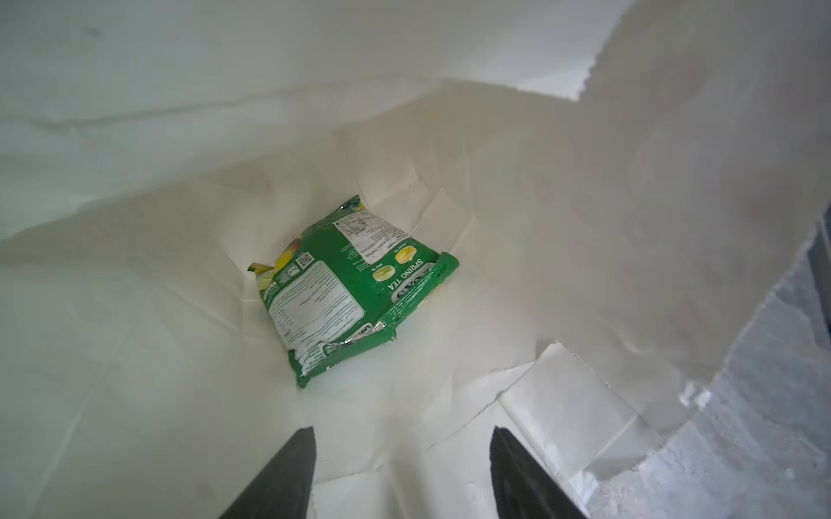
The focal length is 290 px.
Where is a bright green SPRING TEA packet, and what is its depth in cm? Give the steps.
Pixel: (342, 288)
Opposite edges: (277, 332), (415, 240)
Size in the image = √((415 − 277)² + (332 − 240)²) = 166 px
Actual size ≈ 13.9 cm
Distance = focal length × actual size / size in the image = 290 × 13.9 / 166 = 24.3 cm
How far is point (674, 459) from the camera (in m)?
0.180
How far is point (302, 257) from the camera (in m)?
0.268
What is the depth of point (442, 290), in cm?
26.2
